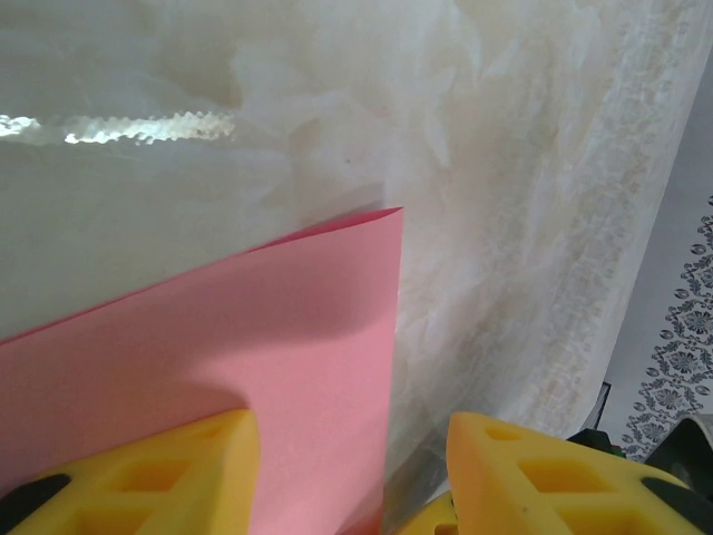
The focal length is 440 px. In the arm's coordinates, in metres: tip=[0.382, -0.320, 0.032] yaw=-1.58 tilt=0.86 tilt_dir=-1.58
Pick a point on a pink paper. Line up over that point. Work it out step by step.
Pink paper: pixel (279, 329)
Going straight down, the gripper lands at: (297, 394)
Error right in the image ≈ -0.003 m
Error up in the image ≈ 0.020 m
Image right, in the arm's axes = (cos(yaw), sin(yaw)) = (cos(-1.58), sin(-1.58)) = (-0.009, -1.000)
Image up, in the arm's axes = (-sin(yaw), cos(yaw)) = (1.000, -0.009)
Move = error right × image right + error up × image up = -0.003 × (-0.009, -1.000) + 0.020 × (1.000, -0.009) = (0.020, 0.003) m
Goal = tip + move = (0.382, -0.320) + (0.020, 0.003) = (0.402, -0.317) m
Distance to move = √(0.020² + 0.003²) = 0.02022 m
Lined up before the move (within 0.02 m)? 0.02022 ≥ 0.02, so no
